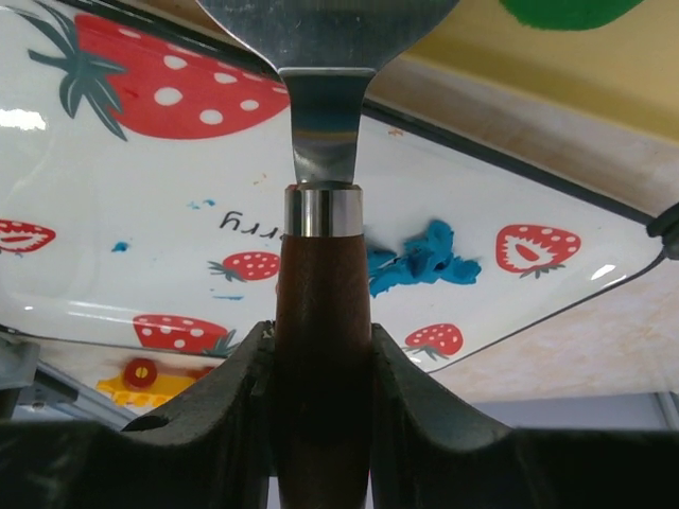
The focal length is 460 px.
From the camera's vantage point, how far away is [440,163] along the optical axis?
0.656 feet

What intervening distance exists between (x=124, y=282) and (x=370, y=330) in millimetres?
213

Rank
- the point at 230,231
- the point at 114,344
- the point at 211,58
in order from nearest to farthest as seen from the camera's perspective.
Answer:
the point at 211,58 < the point at 230,231 < the point at 114,344

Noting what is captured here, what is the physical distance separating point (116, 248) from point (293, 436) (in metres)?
0.182

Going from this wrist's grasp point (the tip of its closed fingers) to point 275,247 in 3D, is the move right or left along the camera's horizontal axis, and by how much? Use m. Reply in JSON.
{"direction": "left", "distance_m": 0.030}

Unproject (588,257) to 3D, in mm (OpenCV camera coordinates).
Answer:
(149, 2, 274)

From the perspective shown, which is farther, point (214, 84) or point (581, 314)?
point (581, 314)

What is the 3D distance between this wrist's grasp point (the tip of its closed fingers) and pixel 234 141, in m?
0.083

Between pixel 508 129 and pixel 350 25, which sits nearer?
pixel 350 25

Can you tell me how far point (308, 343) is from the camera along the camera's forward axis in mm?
106

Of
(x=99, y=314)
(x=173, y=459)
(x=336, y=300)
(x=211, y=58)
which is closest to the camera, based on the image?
(x=173, y=459)

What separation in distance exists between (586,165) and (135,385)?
37.2 cm

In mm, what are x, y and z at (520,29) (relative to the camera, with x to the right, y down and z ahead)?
(58, -72, 146)

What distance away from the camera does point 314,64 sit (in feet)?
0.370

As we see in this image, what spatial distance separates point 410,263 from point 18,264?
0.715ft

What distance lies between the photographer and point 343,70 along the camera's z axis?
11.3cm

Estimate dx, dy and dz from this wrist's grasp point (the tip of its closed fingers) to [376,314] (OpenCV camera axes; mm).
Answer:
(31, 22, 186)

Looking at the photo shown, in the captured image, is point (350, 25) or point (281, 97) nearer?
point (350, 25)

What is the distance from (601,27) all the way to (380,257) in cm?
14.7

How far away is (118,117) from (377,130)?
98 millimetres

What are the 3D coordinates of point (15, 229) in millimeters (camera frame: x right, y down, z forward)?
(-161, -12, 225)

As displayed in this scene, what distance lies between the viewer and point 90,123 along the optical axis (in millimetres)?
171

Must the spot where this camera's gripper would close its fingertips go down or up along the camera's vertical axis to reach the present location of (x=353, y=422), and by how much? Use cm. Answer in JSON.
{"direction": "down", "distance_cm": 1.8}

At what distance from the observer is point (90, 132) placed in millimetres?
175

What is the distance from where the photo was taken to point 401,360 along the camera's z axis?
101 millimetres

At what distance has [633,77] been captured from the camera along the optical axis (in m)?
0.165

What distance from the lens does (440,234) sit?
24.1 centimetres
